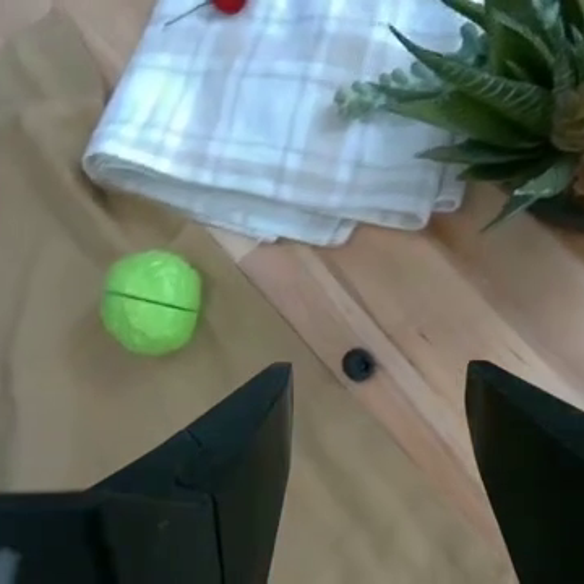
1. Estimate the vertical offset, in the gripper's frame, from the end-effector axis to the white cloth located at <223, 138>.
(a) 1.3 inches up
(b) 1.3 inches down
(a) 1.3 inches up
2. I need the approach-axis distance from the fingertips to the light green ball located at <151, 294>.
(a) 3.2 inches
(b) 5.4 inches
(b) 5.4 inches
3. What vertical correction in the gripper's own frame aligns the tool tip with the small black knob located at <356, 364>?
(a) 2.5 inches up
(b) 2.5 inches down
(b) 2.5 inches down
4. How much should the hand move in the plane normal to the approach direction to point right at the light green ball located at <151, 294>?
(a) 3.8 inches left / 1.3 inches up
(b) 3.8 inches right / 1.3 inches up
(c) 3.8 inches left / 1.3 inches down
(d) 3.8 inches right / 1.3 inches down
(c) 3.8 inches left / 1.3 inches down
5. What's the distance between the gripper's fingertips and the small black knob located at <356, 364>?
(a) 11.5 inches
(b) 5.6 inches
(b) 5.6 inches
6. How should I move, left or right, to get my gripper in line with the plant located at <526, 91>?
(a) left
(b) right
(b) right
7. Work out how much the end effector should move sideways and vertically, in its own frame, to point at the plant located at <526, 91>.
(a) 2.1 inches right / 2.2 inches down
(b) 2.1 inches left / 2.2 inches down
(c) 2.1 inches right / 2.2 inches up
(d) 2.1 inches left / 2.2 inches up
(c) 2.1 inches right / 2.2 inches up
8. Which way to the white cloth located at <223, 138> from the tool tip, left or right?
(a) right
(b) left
(b) left
